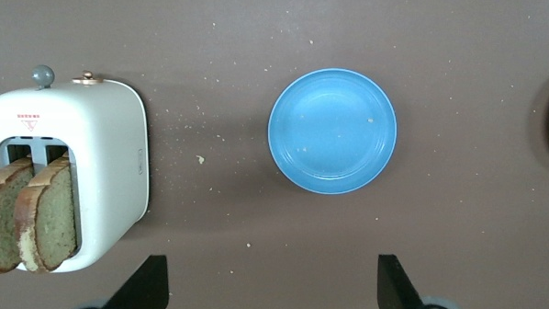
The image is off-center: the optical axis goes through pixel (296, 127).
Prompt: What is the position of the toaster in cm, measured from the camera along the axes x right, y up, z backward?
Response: (-23.8, 1.0, -40.4)

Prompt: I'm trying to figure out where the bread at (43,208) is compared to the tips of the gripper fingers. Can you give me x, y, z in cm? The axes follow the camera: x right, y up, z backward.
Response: (-24.8, -2.1, -19.5)

